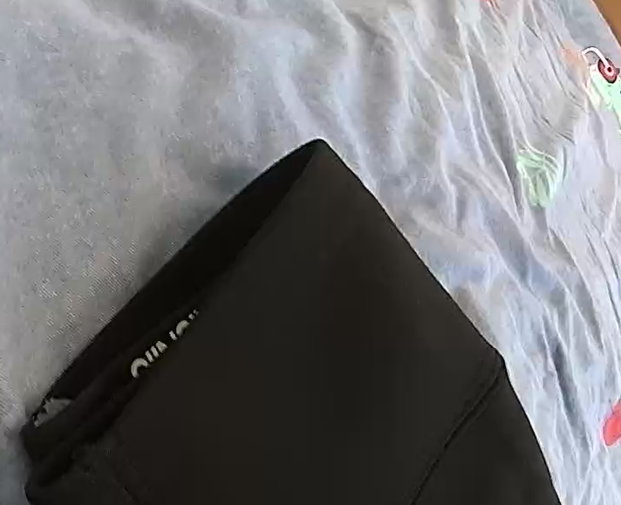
(1) Is the surface at 29,201 at less than 6.4 centimeters from the camera? Yes or no?
Solution: no
(2) How far is it from the surface at 29,201 over to the surface at 388,177?
Solution: I'd say 14.6 centimeters.
(3) In terms of depth, which comes first from the camera: the surface at 510,419 or the surface at 614,193?
Solution: The closer one is the surface at 510,419.
(4) Please estimate how far the surface at 382,147 lies from the surface at 341,1.
Solution: Straight line: 10.1 centimeters.
(5) So how far away from us is the surface at 382,147 in this picture?
Solution: Estimated at 22.8 centimeters.
(6) depth check: the surface at 341,1 beyond the surface at 388,177? Yes or no?
Solution: yes
(7) Distance, the surface at 381,272 to the surface at 614,193?
Solution: They're about 67.2 centimeters apart.
